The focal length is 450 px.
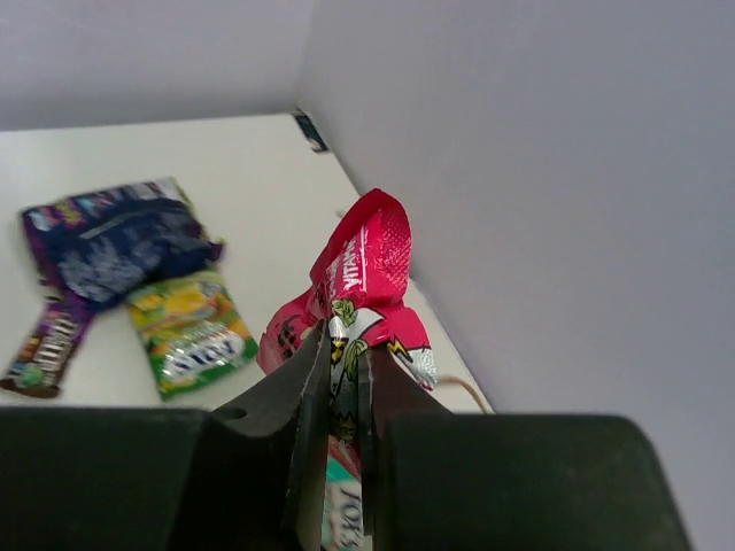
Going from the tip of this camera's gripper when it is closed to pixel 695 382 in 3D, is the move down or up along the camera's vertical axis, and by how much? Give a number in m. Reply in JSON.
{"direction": "down", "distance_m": 0.083}

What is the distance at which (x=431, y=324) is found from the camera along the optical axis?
73.7 cm

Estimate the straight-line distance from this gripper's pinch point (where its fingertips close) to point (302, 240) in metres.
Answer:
0.601

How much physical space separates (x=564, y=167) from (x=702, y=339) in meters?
0.221

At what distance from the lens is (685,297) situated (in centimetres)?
42.8

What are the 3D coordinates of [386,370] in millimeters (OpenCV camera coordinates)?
(4, 19, 99)

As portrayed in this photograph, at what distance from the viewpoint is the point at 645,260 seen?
1.476ft

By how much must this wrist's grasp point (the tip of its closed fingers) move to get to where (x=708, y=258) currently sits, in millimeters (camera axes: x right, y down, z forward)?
(315, -38, 254)

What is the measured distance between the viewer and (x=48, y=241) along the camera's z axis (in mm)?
538

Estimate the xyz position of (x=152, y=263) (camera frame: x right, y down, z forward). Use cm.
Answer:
(-26.6, -2.3, 55.2)

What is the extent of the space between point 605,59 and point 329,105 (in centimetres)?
52.8

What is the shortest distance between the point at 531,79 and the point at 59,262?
0.587m

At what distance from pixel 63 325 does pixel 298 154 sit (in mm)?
486

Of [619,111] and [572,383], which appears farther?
[572,383]

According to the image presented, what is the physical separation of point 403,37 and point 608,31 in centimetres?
30.4

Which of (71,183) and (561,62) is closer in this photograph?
(561,62)

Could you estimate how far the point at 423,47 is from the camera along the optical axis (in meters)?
0.622

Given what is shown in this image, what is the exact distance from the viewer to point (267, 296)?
2.162 feet

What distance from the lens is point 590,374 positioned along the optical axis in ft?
1.765

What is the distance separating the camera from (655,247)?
1.442 ft

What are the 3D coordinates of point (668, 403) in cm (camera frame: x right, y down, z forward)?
(31.6, 12.7, 46.6)

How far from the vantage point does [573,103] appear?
0.470m

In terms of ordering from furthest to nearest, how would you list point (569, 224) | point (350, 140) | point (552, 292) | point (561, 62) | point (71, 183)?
point (350, 140) → point (71, 183) → point (552, 292) → point (569, 224) → point (561, 62)

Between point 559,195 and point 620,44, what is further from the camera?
point 559,195

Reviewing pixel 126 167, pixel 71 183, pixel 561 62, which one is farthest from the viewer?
pixel 126 167

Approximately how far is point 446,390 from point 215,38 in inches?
26.81

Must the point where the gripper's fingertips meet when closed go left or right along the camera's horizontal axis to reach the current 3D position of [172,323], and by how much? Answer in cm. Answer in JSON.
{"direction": "left", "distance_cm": 23.6}
